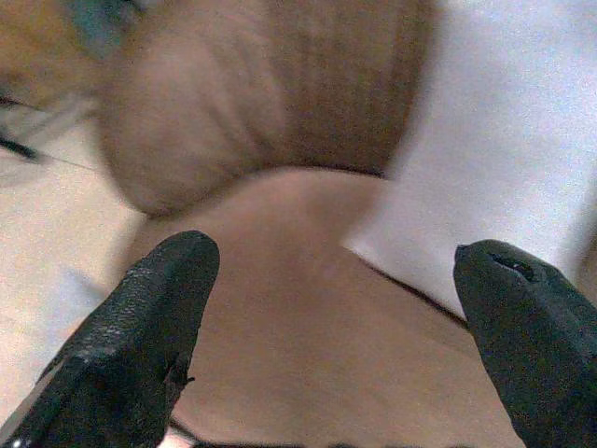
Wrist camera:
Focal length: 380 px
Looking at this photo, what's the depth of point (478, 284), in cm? Point (478, 284) lies at roughly 9.2cm from the camera.
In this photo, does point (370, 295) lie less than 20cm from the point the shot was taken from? Nope
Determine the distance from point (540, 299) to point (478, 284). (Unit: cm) From point (540, 299) to point (478, 284) it is 2.0cm.
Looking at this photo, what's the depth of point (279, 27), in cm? Point (279, 27) has a depth from the camera of 60.3cm.
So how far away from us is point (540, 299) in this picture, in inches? The depth of point (540, 299) is 2.8in.
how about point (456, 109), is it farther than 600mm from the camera Nope
